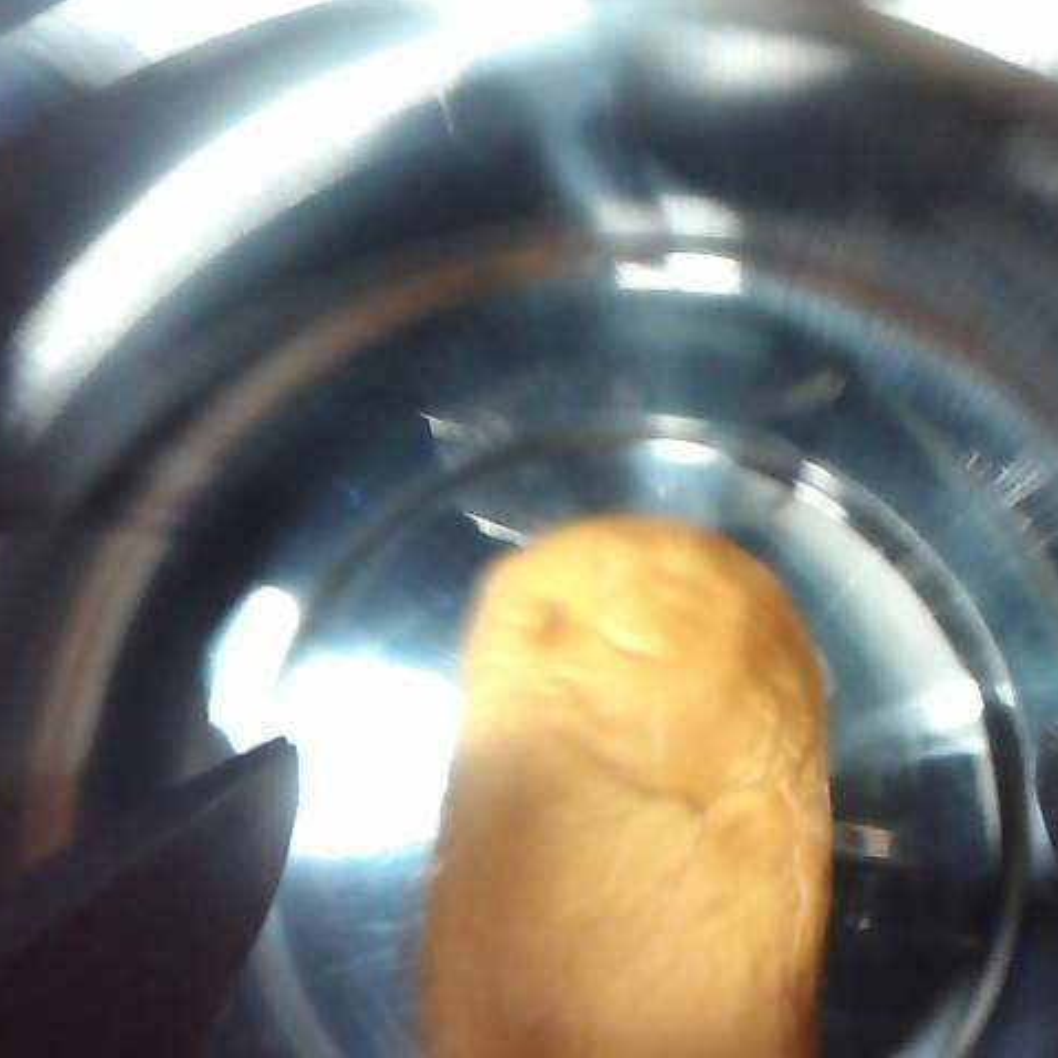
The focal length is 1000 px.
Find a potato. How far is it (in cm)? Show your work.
Pixel: (631, 804)
Opposite edges: (450, 785), (828, 785)
Span in the image = 828 − 450 = 378 px
Physical span ≈ 4.3 cm
Distance = focal length × physical span ÷ span in the image = 1000 × 4.3 ÷ 378 = 11.4 cm
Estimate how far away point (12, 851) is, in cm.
15.0
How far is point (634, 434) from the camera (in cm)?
17.4
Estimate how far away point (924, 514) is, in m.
0.164
